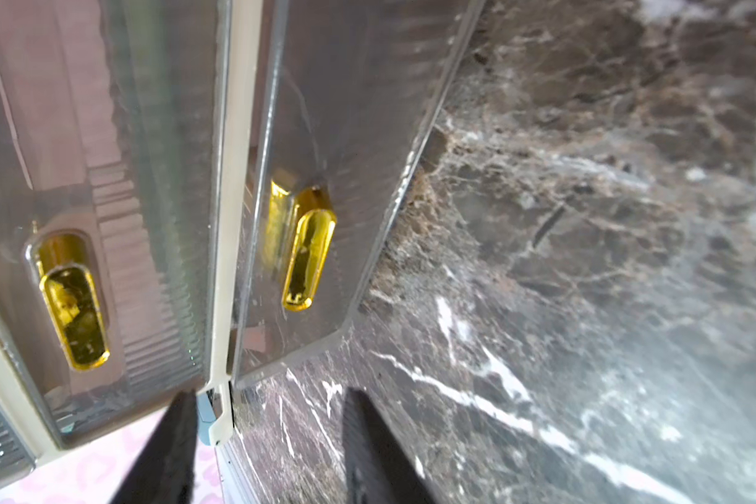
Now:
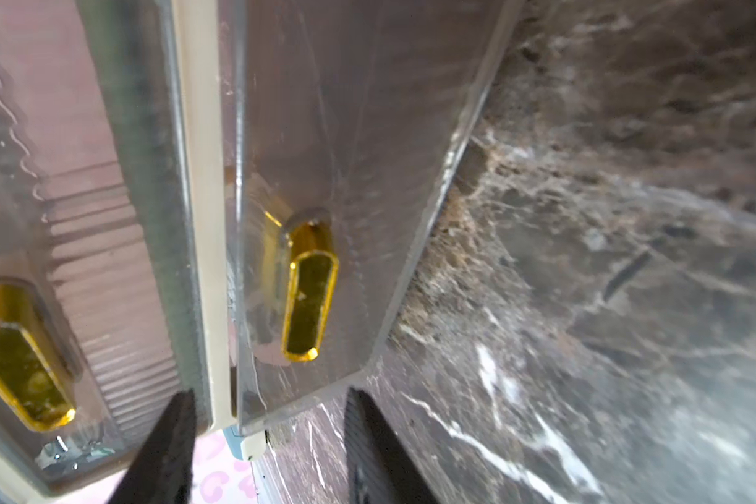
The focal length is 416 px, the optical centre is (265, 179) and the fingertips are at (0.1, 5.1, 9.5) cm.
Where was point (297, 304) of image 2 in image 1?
[299, 255]
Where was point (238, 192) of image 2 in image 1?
[262, 162]
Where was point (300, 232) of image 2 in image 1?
[305, 195]
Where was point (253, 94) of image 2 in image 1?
[278, 80]
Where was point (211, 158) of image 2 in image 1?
[241, 131]
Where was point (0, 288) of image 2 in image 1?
[64, 237]
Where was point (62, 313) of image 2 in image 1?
[106, 263]
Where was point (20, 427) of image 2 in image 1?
[60, 369]
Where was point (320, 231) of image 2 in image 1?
[321, 194]
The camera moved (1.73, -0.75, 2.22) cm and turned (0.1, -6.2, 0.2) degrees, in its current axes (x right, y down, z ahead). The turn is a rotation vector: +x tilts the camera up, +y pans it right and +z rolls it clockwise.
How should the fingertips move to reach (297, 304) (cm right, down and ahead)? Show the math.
In image 1: (299, 255)
Lens distortion: small
Without the rotation = (299, 255) rotated by (-0.1, 6.2, -0.2) degrees = (345, 257)
Parallax in x = 345 - 297 = 48 px
Pixels from centre = 345 - 265 = 80 px
Depth = (focal length * move right - pixels from centre * move ahead) / parallax = (416 * 1.73 - 80 * 2.22) / 48 = (719.68 - 177.6) / 48 = 542.08 / 48 = 11.3 cm
Right of the camera: about 0.9 cm
Down from the camera: about 3.1 cm
From the fingertips = (right, down, depth) - fingertips = (0.9, 3.1, 11.3) - (0.1, 5.1, 9.5) = (0.8, -2.0, 1.8) cm
Between the fingers? no
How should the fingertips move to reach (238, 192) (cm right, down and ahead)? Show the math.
In image 1: (262, 162)
Lens distortion: small
Without the rotation = (262, 162) rotated by (-0.1, 6.2, -0.2) degrees = (307, 163)
Parallax in x = 307 - 238 = 69 px
Pixels from centre = 307 - 265 = 42 px
Depth = (focal length * move right - pixels from centre * move ahead) / parallax = (416 * 1.73 - 42 * 2.22) / 69 = (719.68 - 93.24) / 69 = 626.44 / 69 = 9.1 cm
Right of the camera = (x - centre x) * depth / focal length = (238 - 265) * 9.1 / 416 = -0.6 cm
Down from the camera = (y - centre y) * depth / focal length = (192 - 179) * 9.1 / 416 = 0.3 cm
From the fingertips = (right, down, depth) - fingertips = (-0.6, 0.3, 9.1) - (0.1, 5.1, 9.5) = (-0.7, -4.8, -0.4) cm
Between the fingers? no
